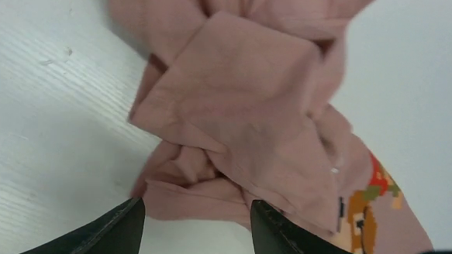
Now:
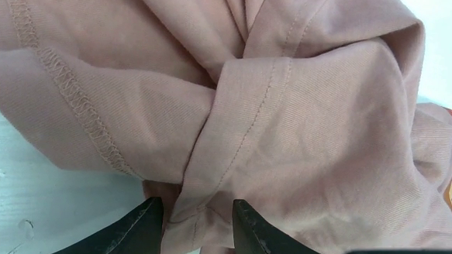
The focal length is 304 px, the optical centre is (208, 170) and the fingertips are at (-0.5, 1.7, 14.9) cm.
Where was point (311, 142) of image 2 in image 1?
[255, 79]
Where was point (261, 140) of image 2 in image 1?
[226, 61]
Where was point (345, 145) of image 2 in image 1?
[274, 92]
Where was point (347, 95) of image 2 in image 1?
[285, 61]
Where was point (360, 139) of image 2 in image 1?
[284, 90]
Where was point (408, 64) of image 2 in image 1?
[326, 60]
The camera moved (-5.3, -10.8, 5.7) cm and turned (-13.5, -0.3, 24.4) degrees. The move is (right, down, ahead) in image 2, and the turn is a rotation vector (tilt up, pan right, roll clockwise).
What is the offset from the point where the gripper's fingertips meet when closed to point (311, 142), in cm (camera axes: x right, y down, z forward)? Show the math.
In image 1: (255, 79)
Lens distortion: small
With the camera's turn undone = (255, 79) rotated by (13.5, 0.3, -24.4) degrees = (199, -18)
Shift in y = -18 - 142 = -160 px
Pixels from centre = -18 - 170 = -188 px
Depth = (focal length × move down - pixels from centre × move ahead) / shift = (304 × (-10.8) - (-188) × 5.7) / (-160) = (-3283.2 - (-1071.6)) / (-160) = -2211.6 / (-160) = 13.8 cm
Right of the camera = (x - centre x) × depth / focal length = (311 - 208) × 13.8 / 304 = 4.7 cm
Down from the camera = (y - centre y) × depth / focal length = (142 - 170) × 13.8 / 304 = -1.3 cm
Offset = (right, down, depth) - fingertips = (4.7, -1.3, 13.8) - (-0.5, 1.7, 14.9) = (5.2, -3.0, -1.1) cm
Between the fingers? no
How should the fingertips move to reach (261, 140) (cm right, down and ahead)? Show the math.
In image 1: (226, 61)
Lens distortion: small
With the camera's turn undone = (226, 61) rotated by (13.5, 0.3, -24.4) degrees = (161, -24)
Shift in y = -24 - 140 = -164 px
Pixels from centre = -24 - 170 = -194 px
Depth = (focal length × move down - pixels from centre × move ahead) / shift = (304 × (-10.8) - (-194) × 5.7) / (-164) = (-3283.2 - (-1105.8)) / (-164) = -2177.4 / (-164) = 13.3 cm
Right of the camera = (x - centre x) × depth / focal length = (261 - 208) × 13.3 / 304 = 2.3 cm
Down from the camera = (y - centre y) × depth / focal length = (140 - 170) × 13.3 / 304 = -1.3 cm
Offset = (right, down, depth) - fingertips = (2.3, -1.3, 13.3) - (-0.5, 1.7, 14.9) = (2.8, -3.0, -1.6) cm
Between the fingers? no
